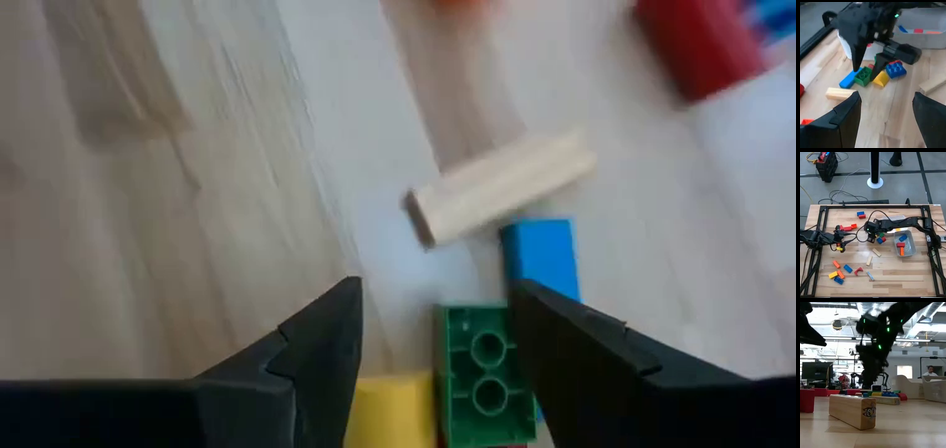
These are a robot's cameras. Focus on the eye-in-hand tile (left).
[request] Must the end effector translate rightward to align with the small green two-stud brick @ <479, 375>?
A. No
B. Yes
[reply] B
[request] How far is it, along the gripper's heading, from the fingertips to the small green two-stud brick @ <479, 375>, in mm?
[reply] 16 millimetres.
